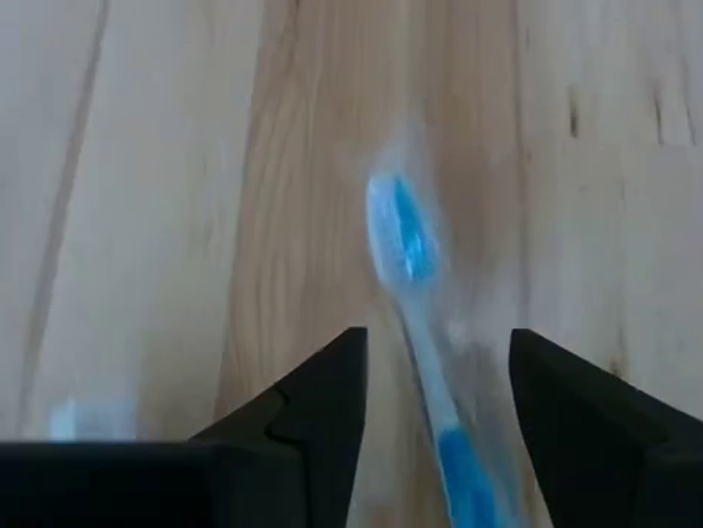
The surface at (333, 52) lies at roughly 0.14 meters from the camera.
Relative to the surface at (582, 401), the surface at (56, 188) is further back by 0.07 meters.
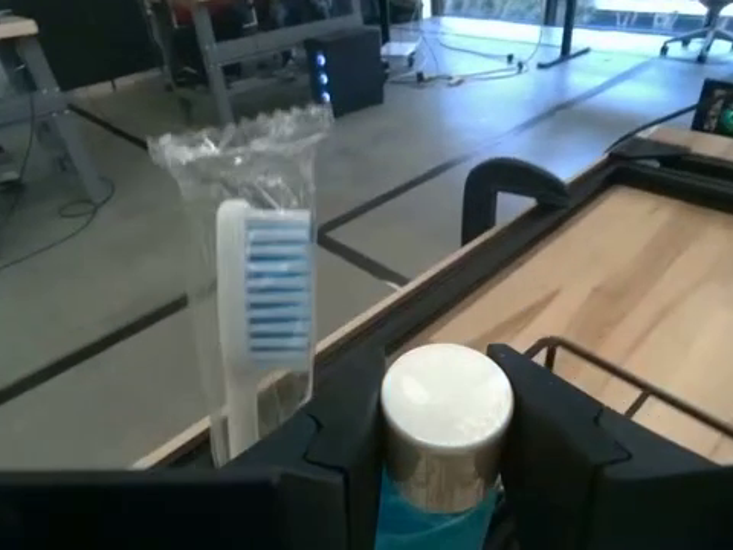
The surface at (92, 124) lies at roughly 3.79 meters from the camera.
Relative to the surface at (148, 252), the surface at (335, 97) is further back by 1.16 meters.
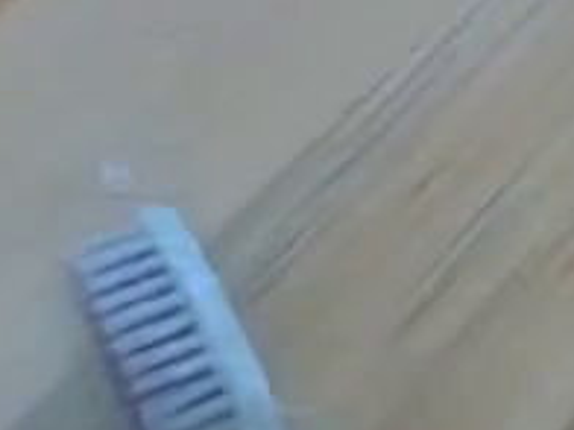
The surface at (203, 364) lies at roughly 0.12 meters from the camera.
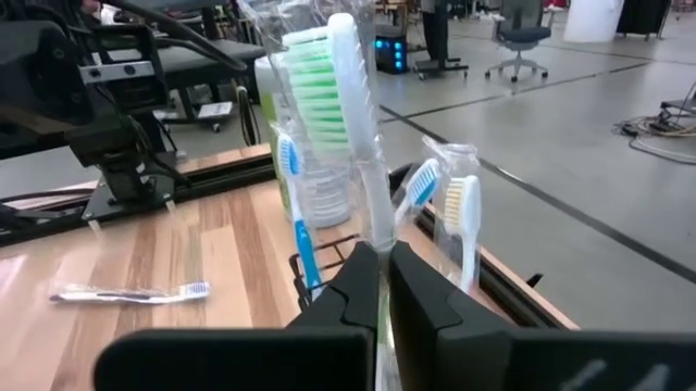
The surface at (406, 121) lies at roughly 3.18 meters from the camera.
